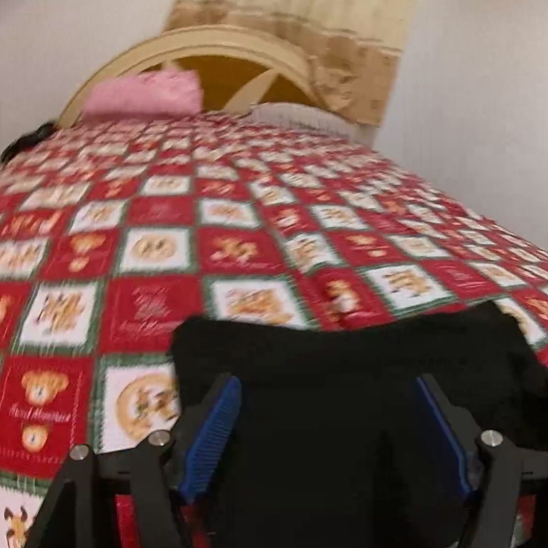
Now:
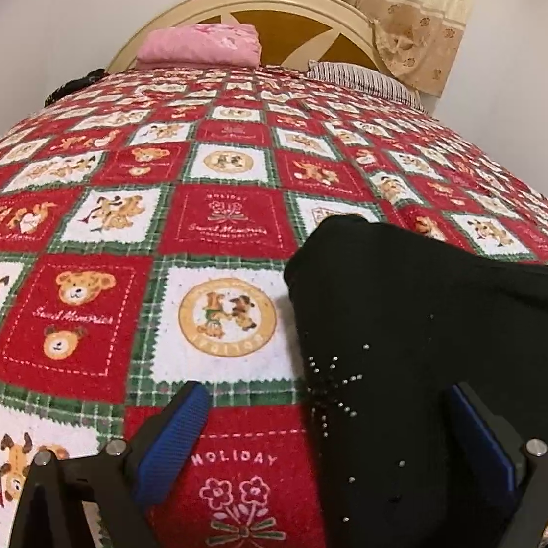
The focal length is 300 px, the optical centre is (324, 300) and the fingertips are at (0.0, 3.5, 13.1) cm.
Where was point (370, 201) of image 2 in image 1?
[284, 272]
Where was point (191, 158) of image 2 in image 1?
[122, 248]
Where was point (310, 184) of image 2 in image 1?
[227, 264]
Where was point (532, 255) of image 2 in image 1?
[451, 298]
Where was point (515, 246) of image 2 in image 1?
[432, 292]
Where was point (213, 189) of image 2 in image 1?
[140, 282]
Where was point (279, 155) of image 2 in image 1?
[201, 233]
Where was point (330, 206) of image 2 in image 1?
[245, 286]
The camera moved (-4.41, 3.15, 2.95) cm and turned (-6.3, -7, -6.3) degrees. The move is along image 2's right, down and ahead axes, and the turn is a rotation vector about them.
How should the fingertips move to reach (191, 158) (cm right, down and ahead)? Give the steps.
Match in image 1: (122, 248)
Lens distortion: too large to triangulate
Depth by eye ≈ 25.7 cm
Right of the camera ≈ -13.4 cm
Down from the camera ≈ -14.3 cm
Offset = (right, down, depth) - fingertips = (-13.4, -14.3, 25.7) - (0.0, 3.5, 13.1) = (-13.4, -17.8, 12.6) cm
Between the fingers? no
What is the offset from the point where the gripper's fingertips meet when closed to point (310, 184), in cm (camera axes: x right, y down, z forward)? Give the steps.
Match in image 1: (227, 264)
Lens distortion: too large to triangulate
Depth by eye ≈ 27.5 cm
Right of the camera ≈ -1.4 cm
Down from the camera ≈ -11.2 cm
Offset = (right, down, depth) - fingertips = (-1.4, -11.2, 27.5) - (0.0, 3.5, 13.1) = (-1.4, -14.7, 14.4) cm
Between the fingers? no
